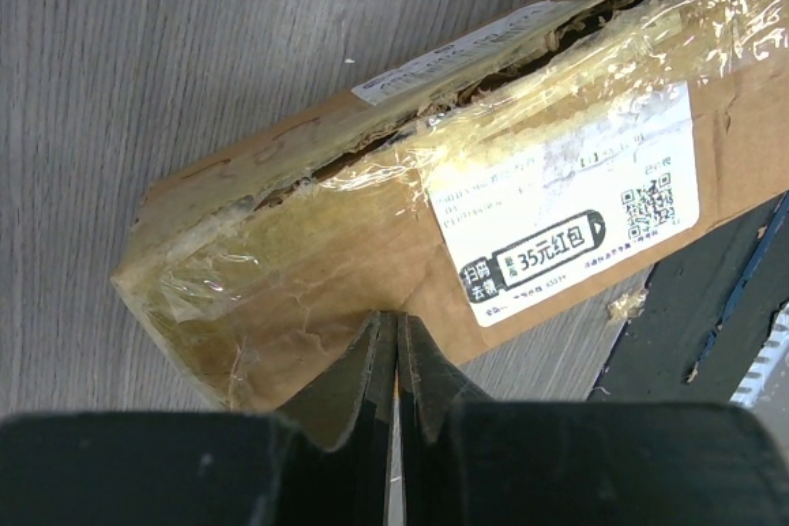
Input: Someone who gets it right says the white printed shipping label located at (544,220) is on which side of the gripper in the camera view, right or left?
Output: right
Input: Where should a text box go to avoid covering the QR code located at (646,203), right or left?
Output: left
